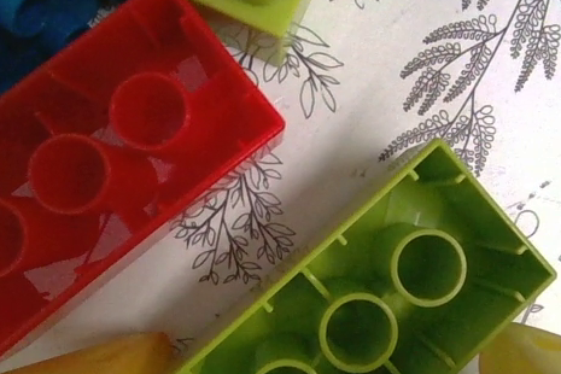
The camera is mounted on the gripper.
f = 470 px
Centering the tool tip on the overturned lime green brick seen at (x=360, y=328) calls for a sideways translation of 0.3 inches right.
The lateral shift required before the jaws line up with the overturned red brick seen at (x=82, y=177) is 1.6 inches left.
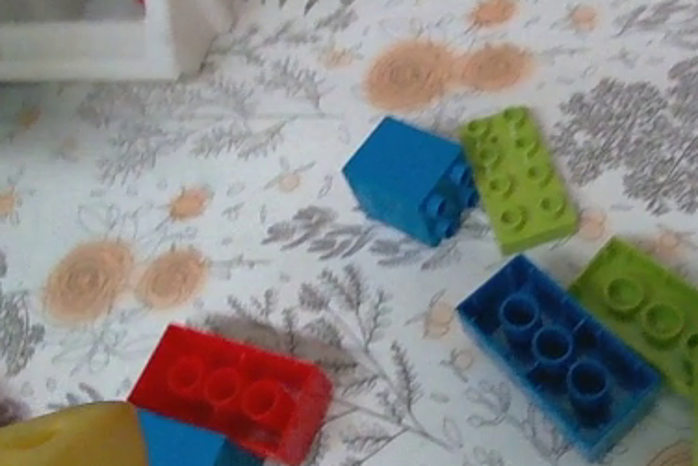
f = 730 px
Centering the tool tip on the red brick seen at (x=231, y=392) calls for a sideways translation of 2.9 inches left.
The lateral shift required before the jaws line up with the long blue studded brick seen at (x=561, y=355) is 1.7 inches right.
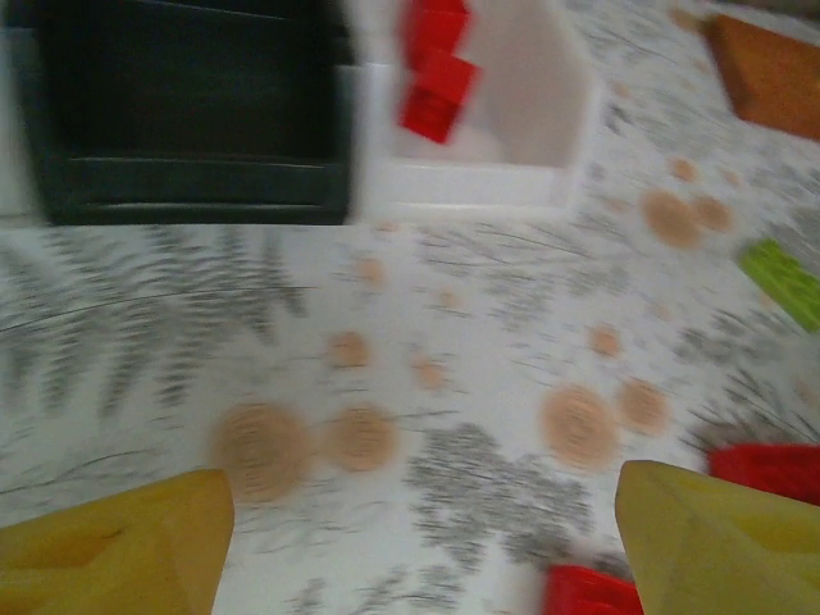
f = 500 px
Centering the tool tip on the black bin seen at (x=194, y=115) calls for a sideways translation of 4.5 inches left.
The lateral shift required before the jaws line up with the green lego seen at (x=782, y=283) is 9.2 inches right.
